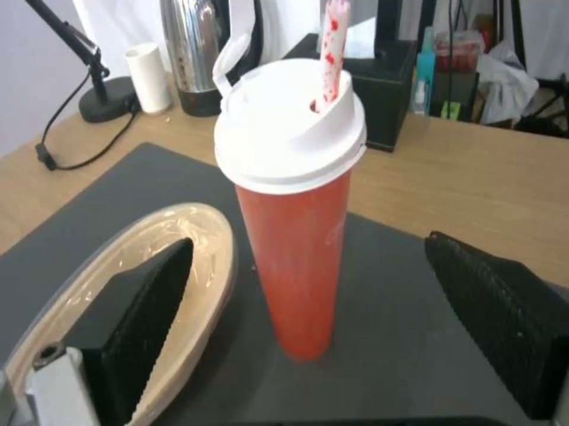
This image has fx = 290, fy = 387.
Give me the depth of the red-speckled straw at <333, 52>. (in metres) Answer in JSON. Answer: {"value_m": 0.133}
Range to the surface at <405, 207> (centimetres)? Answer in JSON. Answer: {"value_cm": 38.9}
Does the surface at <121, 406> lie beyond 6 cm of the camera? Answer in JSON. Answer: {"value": true}
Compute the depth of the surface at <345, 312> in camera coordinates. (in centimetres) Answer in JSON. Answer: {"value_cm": 30.3}
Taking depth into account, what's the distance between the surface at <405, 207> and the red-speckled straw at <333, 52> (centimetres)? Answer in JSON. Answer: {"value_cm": 29.5}
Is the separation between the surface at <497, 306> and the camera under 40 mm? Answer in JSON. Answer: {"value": false}
